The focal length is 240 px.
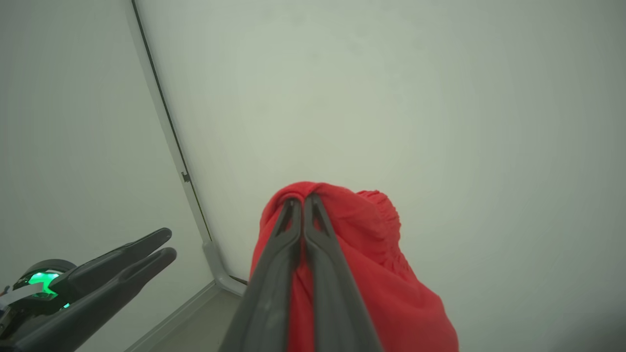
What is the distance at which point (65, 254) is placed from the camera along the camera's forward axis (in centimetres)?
54.8

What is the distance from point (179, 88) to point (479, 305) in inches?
37.57

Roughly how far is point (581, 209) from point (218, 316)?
1.004 meters

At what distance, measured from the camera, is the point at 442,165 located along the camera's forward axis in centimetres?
41.1

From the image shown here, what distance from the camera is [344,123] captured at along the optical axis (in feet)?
1.590

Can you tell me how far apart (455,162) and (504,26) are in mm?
194

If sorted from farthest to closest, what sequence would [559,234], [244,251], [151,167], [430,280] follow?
[244,251], [151,167], [430,280], [559,234]

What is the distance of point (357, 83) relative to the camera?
1.443ft

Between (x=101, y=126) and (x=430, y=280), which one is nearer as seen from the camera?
(x=430, y=280)

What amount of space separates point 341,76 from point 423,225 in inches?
12.94

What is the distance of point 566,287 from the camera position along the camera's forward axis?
367mm

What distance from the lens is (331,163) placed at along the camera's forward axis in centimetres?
53.6

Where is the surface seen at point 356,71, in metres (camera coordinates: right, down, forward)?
(0.076, -0.223, 0.432)

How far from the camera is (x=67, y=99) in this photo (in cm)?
53.3

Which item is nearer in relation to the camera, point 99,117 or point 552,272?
point 552,272

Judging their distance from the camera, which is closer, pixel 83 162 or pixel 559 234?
pixel 559 234

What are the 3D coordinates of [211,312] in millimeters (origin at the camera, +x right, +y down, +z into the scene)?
(-387, 444, 888)

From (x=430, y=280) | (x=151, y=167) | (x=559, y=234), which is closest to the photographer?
(x=559, y=234)

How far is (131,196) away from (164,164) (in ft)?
0.436

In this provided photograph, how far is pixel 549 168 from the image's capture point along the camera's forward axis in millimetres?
330

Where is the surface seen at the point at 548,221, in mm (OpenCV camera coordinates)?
(358, 42, 353)

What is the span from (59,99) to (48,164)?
152 mm

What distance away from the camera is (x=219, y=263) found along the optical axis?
906mm
